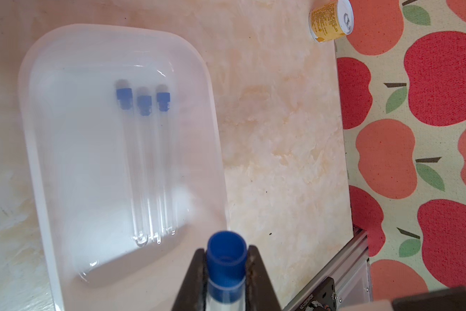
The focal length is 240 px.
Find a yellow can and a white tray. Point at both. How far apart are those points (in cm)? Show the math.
Yellow can: pixel (330, 19), depth ~ 49.0 cm
White tray: pixel (115, 306), depth ~ 24.1 cm
Gap in the image plane ~ 49.9 cm
Depth gap = 49.0 - 24.1 = 24.9 cm
Straight-line distance = sqrt(gap in the image plane**2 + depth gap**2) = sqrt(49.9**2 + 24.9**2) = 55.8 cm
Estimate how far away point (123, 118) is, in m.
0.261
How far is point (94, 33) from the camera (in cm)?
19.1
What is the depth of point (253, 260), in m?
0.084
